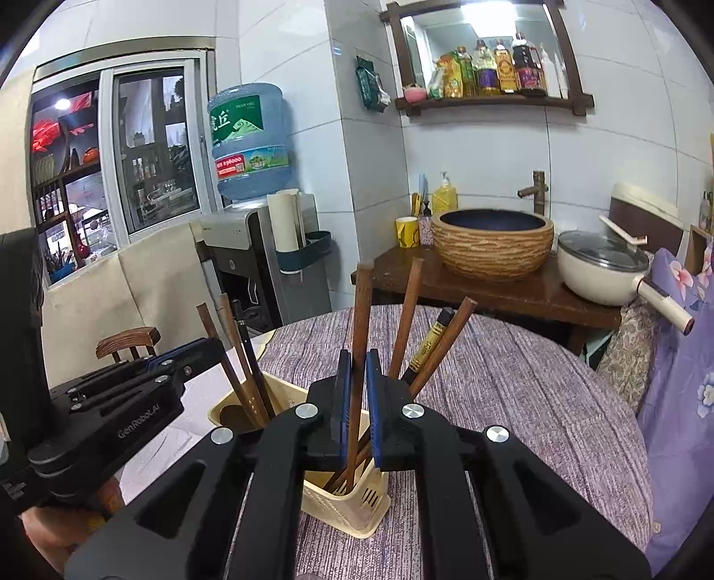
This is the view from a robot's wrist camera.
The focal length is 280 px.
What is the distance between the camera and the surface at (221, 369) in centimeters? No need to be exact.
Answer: ~47 cm.
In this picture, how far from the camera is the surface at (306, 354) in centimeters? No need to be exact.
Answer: ~50 cm.
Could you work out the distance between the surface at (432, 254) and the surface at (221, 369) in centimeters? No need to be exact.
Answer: ~73 cm.
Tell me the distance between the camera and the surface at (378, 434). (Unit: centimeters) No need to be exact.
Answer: ~7 cm.
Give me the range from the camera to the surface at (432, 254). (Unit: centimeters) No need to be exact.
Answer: ~91 cm.
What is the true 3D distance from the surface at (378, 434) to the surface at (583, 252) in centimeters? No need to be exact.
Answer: ~65 cm.
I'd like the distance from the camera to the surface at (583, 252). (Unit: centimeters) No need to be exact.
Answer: ~46 cm.
